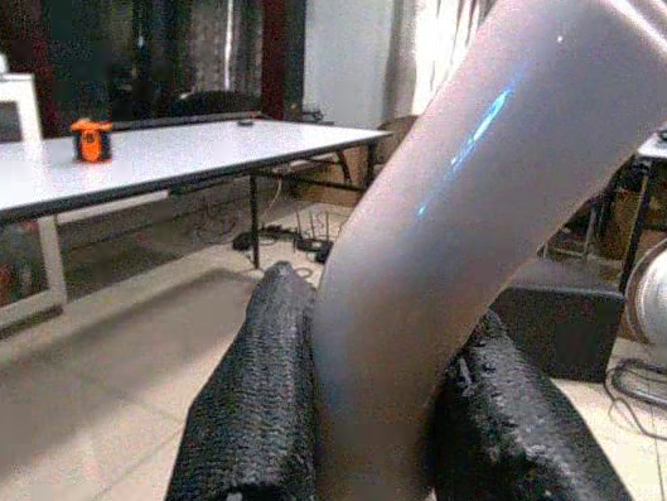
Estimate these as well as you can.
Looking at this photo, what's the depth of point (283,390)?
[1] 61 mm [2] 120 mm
1
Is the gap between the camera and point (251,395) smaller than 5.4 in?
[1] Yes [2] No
1
